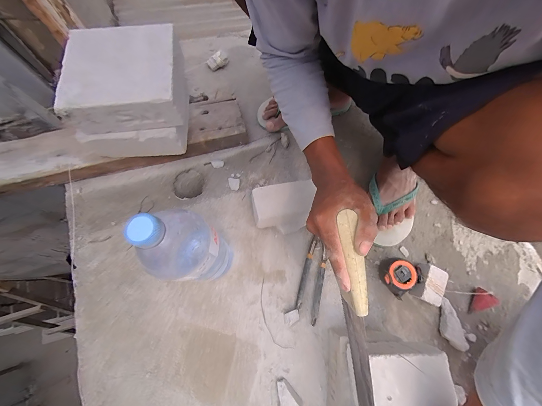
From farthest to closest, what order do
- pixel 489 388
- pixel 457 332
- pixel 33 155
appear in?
1. pixel 33 155
2. pixel 457 332
3. pixel 489 388

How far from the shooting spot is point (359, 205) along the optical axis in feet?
0.96

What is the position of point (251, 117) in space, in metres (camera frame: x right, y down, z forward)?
(-0.054, -0.237, 0.633)

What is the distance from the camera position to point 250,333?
0.47 meters

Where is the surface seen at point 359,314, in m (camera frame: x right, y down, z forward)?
(0.108, 0.136, 0.278)

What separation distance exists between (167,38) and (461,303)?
83.8cm

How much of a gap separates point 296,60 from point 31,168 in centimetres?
62.4

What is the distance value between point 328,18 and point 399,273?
1.529 feet

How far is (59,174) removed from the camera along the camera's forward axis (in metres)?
0.53

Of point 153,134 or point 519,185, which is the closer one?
point 519,185

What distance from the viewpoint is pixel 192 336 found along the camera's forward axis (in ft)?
1.54

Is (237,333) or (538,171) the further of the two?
(237,333)

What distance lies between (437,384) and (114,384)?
0.56 meters

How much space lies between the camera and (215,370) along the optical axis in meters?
0.45

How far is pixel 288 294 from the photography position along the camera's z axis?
50.1 centimetres

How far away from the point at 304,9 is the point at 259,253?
17.27 inches

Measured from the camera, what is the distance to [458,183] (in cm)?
23.0

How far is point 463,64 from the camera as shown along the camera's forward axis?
0.639 feet

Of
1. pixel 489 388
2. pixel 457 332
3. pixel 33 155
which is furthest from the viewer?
pixel 33 155

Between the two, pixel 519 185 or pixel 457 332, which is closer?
pixel 519 185

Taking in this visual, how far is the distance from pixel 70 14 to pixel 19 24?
0.11m

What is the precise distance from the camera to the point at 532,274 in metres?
0.53

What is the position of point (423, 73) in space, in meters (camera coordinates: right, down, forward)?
(0.155, -0.132, 0.233)
